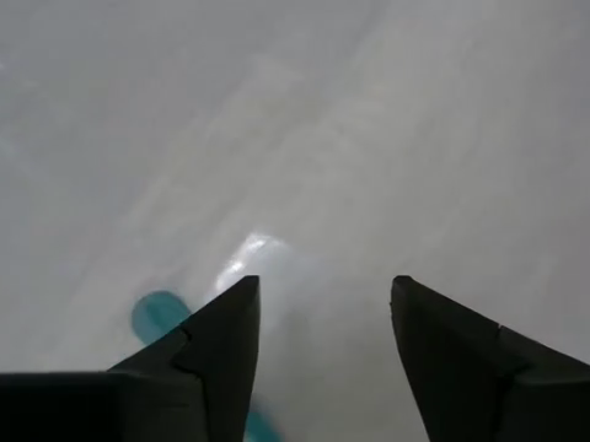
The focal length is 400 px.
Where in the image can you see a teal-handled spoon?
(157, 314)

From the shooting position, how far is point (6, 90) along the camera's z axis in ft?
0.580

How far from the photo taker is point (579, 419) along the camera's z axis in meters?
0.046

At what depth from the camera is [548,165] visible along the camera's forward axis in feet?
0.523

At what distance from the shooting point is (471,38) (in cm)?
17.5

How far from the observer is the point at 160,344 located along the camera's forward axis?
0.222 feet

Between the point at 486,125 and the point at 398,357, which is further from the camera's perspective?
the point at 486,125

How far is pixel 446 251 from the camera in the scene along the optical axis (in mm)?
152

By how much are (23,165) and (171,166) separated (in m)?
0.065

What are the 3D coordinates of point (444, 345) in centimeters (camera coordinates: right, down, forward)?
(2.9, 2.4, 7.7)

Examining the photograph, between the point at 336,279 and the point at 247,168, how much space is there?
57 mm

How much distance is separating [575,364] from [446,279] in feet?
0.292

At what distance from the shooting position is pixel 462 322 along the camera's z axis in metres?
0.076

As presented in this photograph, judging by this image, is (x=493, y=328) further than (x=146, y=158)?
No

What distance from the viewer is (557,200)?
15.6 cm

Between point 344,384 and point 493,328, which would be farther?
point 344,384

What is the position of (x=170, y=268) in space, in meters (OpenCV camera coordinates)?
(-0.049, 0.018, 0.154)
